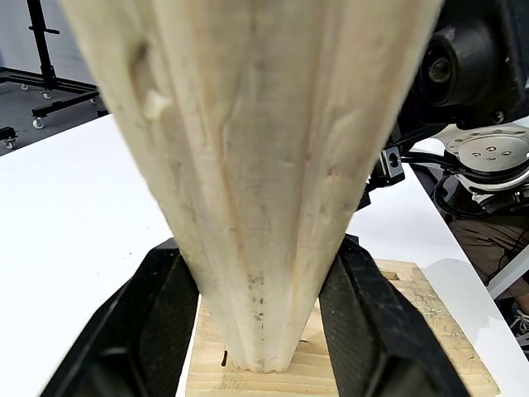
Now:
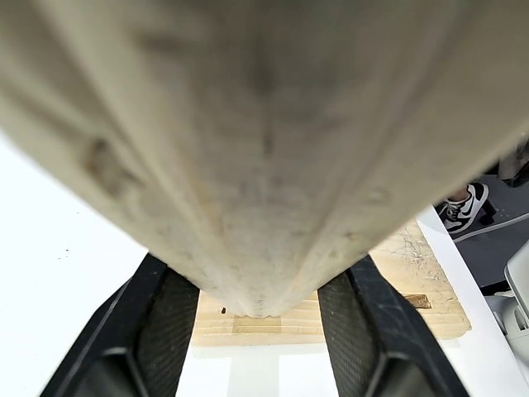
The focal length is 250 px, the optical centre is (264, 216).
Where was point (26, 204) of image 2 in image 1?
[102, 214]
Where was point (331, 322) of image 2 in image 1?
on the gripper
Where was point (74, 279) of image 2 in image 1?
[120, 281]
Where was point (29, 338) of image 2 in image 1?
[65, 324]
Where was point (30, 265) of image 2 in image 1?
[88, 261]
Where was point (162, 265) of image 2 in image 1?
on the gripper
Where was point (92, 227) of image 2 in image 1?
[147, 241]
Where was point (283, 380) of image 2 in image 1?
out of view
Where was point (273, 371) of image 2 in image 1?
out of view
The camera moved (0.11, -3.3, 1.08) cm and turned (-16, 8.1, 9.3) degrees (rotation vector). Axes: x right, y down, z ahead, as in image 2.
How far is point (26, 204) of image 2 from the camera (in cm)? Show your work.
Match in image 1: (102, 214)
Lens distortion: small
Without the rotation = (102, 214) rotated by (16, -8.1, -9.3) degrees = (37, 172)
Shift in y = 172 - 204 = -32 px
Pixels from centre = 172 - 216 = -44 px
Depth = (focal length * move down - pixels from centre * move ahead) / shift = (250 * (-3.3) - (-44) * 1.08) / (-32) = (-825 - (-47.52)) / (-32) = -777.48 / (-32) = 24.3 cm
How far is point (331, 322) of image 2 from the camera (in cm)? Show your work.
Match in image 1: it moves with the camera, so can't triangulate
Estimated depth: about 7.5 cm
